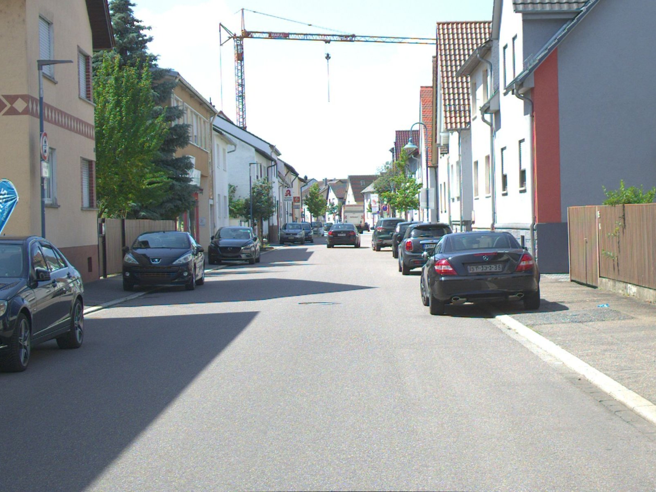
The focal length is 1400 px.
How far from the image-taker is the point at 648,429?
10.3 meters

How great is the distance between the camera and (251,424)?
1072 centimetres

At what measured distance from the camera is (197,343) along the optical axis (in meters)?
18.1

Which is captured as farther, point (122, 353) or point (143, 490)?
point (122, 353)

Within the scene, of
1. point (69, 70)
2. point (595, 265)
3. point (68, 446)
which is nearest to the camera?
point (68, 446)

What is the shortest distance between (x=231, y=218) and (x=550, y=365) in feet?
211

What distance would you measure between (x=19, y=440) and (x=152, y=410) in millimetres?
1578

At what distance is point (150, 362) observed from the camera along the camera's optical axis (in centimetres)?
1575

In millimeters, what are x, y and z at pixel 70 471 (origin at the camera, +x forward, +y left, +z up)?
(8841, 1614, -1402)

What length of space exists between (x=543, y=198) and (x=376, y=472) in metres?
28.3

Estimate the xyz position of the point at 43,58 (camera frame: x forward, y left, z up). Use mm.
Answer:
(29225, 5894, 3853)

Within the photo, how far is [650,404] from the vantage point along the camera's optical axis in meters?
11.3

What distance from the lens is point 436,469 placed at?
8.78 metres

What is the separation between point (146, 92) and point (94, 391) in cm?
3171

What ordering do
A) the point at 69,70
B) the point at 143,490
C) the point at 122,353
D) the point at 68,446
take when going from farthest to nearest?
the point at 69,70 → the point at 122,353 → the point at 68,446 → the point at 143,490

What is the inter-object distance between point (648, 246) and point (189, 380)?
12.1 metres

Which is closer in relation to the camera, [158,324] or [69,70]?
[158,324]

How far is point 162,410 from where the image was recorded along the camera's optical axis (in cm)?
1161

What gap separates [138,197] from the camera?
45.4m

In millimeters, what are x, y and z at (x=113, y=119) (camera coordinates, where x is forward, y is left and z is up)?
(42330, 6453, 3760)

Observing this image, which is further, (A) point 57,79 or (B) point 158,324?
(A) point 57,79

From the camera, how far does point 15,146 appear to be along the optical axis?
1138 inches

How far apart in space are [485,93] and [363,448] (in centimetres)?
4293
